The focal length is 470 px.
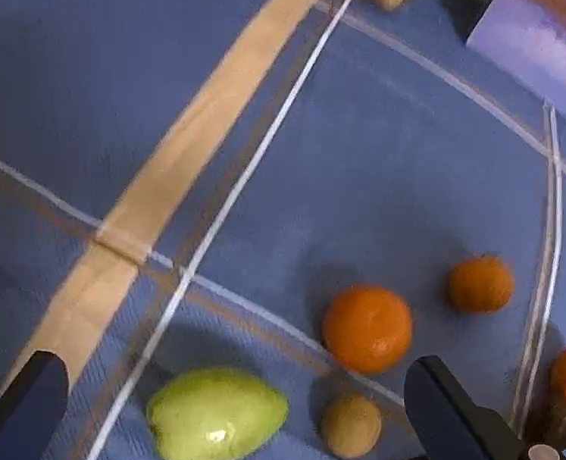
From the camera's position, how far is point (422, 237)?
0.24 meters

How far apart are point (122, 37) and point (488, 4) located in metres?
0.28

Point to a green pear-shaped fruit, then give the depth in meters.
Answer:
(214, 416), 0.147 meters

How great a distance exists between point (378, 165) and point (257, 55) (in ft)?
0.32

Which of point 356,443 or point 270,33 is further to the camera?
point 270,33

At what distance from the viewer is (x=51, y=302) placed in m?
0.17

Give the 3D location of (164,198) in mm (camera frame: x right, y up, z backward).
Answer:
(-54, 14, -208)

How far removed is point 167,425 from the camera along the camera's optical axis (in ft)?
0.47

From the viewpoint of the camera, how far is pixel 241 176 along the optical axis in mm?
226

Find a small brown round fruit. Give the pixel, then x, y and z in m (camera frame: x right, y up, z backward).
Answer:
(349,424), at (0.028, -0.078, -0.174)

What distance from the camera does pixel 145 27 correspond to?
250mm

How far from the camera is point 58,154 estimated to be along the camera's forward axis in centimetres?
20.0

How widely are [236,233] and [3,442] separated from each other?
0.15 metres

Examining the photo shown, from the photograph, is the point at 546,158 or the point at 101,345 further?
the point at 546,158

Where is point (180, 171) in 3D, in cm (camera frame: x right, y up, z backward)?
(-4.9, 2.8, -21.7)

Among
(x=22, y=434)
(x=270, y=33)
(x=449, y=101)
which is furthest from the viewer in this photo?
(x=449, y=101)

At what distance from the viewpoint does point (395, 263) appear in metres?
0.23

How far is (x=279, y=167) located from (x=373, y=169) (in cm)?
5.5

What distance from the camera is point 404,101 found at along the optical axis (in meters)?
0.28
